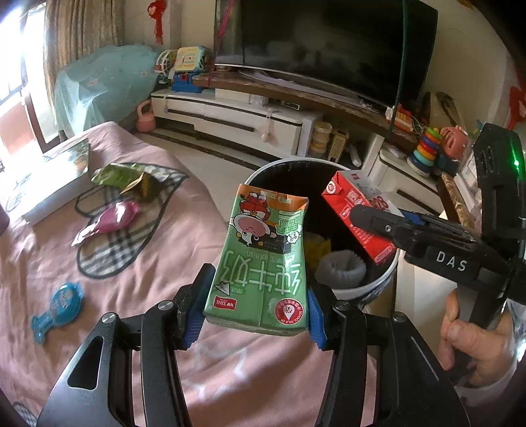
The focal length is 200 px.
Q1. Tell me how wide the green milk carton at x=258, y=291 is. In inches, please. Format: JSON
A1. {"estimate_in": 1.7}

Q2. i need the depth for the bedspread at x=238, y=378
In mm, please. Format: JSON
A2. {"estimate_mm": 121}

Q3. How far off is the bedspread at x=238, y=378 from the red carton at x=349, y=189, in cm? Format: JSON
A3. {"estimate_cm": 18.2}

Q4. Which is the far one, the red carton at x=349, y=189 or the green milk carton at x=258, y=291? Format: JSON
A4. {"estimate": "red carton"}

